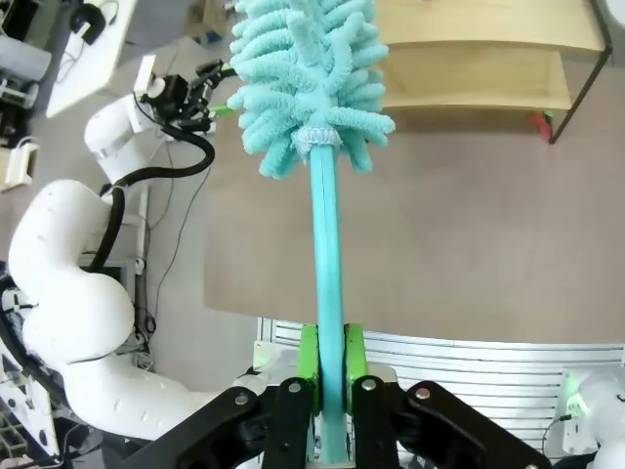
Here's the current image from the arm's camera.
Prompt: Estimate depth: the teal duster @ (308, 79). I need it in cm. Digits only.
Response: 12.3

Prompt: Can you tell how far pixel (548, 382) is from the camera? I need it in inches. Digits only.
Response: 24.0

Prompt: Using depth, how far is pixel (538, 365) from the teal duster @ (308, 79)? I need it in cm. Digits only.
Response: 77.9

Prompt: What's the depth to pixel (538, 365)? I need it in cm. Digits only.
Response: 61.9

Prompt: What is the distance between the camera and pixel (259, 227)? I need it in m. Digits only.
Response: 0.851

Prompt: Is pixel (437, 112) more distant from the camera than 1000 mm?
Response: no

